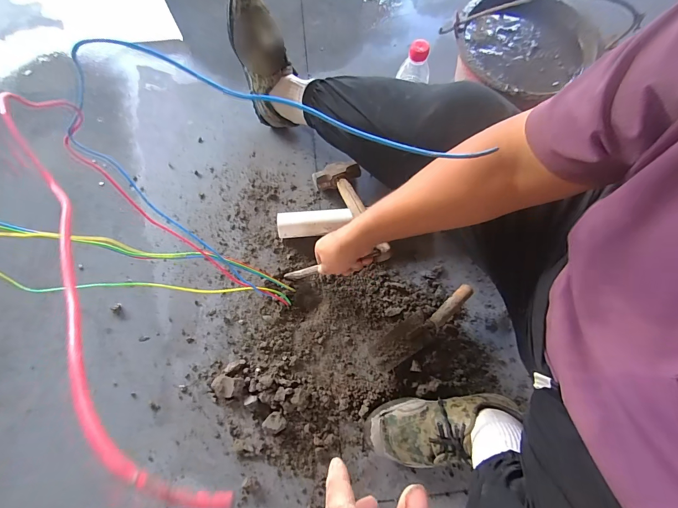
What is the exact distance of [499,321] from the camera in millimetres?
637

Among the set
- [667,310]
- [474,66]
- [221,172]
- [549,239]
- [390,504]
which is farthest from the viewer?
[221,172]

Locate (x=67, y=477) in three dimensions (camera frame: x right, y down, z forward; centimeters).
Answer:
(-47.0, 38.7, 56.3)

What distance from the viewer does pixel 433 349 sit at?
24.14 inches

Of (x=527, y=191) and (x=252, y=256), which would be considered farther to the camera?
(x=252, y=256)

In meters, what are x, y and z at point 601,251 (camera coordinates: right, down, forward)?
(0.200, -0.002, 0.247)

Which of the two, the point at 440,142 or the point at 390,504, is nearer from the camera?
the point at 440,142

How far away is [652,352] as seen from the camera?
218 mm

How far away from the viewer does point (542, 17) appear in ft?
2.247

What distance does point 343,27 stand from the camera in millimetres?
833

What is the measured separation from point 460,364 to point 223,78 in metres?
0.865

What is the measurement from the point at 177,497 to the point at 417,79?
880 mm

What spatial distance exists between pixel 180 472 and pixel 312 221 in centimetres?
50.3

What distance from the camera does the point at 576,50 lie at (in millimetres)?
658

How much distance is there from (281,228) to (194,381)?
331 mm

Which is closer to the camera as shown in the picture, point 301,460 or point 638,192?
point 638,192

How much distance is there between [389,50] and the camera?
0.841m

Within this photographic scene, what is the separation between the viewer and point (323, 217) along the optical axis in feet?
2.116

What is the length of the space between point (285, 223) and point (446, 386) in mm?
432

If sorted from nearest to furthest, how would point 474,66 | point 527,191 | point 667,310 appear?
point 667,310 < point 527,191 < point 474,66

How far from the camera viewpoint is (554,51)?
66.5 cm

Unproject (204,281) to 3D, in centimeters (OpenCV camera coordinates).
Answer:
(-27.3, 5.7, 66.1)

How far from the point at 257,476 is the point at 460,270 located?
537mm
